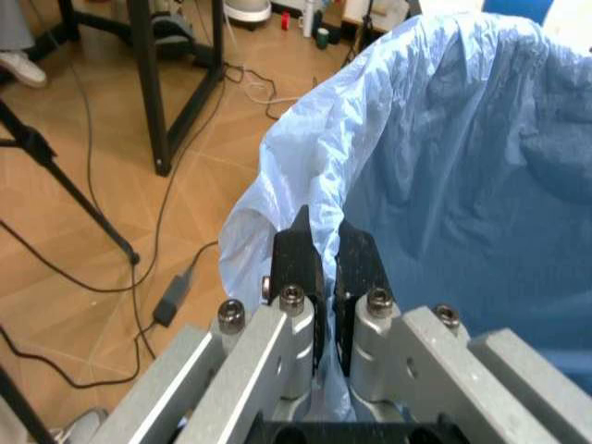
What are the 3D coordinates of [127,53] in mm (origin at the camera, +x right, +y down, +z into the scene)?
(-1016, -779, 1802)

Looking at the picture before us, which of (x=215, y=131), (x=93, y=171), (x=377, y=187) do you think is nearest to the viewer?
(x=377, y=187)

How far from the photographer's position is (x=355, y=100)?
0.392 feet

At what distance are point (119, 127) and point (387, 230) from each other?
155.0cm

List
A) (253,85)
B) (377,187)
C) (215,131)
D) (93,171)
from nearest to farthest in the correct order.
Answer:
(377,187), (93,171), (215,131), (253,85)

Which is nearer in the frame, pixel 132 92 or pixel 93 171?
pixel 93 171

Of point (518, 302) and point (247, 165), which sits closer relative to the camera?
point (518, 302)

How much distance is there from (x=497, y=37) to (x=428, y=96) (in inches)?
1.31

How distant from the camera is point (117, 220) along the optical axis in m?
1.122

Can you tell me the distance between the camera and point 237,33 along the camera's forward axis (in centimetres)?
219.7

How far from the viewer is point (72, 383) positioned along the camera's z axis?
79.5 cm

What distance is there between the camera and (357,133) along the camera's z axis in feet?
0.398

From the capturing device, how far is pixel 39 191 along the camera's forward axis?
1.140 metres

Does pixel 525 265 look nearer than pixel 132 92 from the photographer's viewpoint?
Yes

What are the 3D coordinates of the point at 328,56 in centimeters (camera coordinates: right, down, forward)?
(25.6, -93.1, 221.7)

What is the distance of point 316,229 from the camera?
0.102 meters

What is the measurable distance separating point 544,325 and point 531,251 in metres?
0.040

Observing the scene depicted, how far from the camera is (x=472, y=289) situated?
214 millimetres

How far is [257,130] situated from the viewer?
5.125ft

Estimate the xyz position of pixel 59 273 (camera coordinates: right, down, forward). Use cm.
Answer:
(-73.7, 11.6, 93.1)

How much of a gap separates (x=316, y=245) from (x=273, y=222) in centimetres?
3.1

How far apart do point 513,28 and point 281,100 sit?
171.4 cm

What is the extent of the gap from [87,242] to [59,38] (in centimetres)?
129.7
